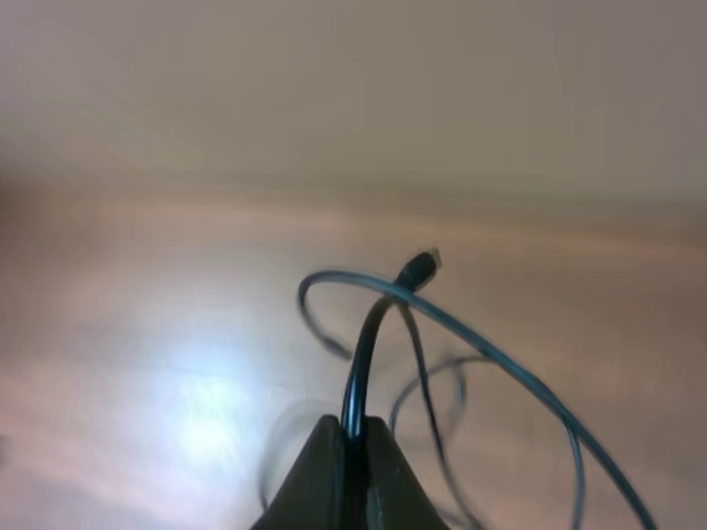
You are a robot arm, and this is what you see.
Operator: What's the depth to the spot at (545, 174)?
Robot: approximately 49.1 cm
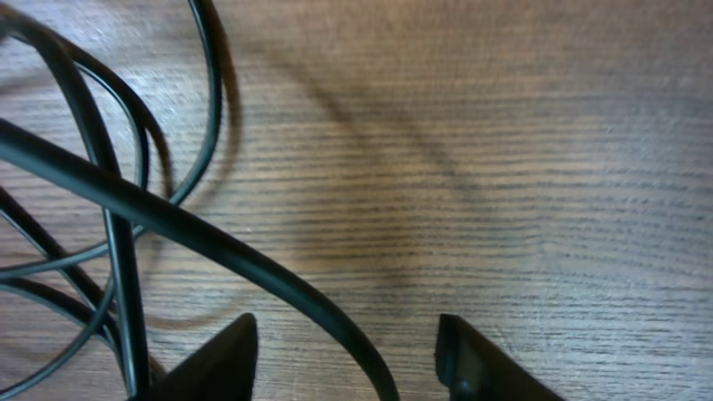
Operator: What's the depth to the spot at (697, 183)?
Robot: approximately 9.6 cm
